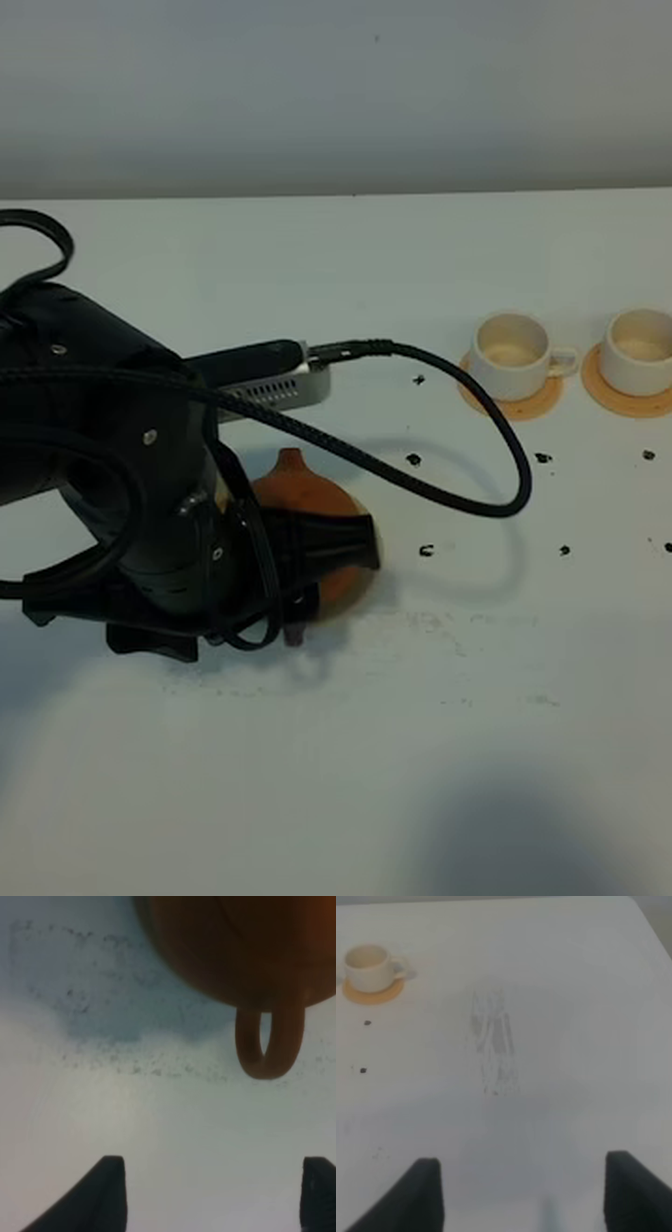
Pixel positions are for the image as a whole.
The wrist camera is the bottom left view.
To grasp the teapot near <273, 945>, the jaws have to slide right.
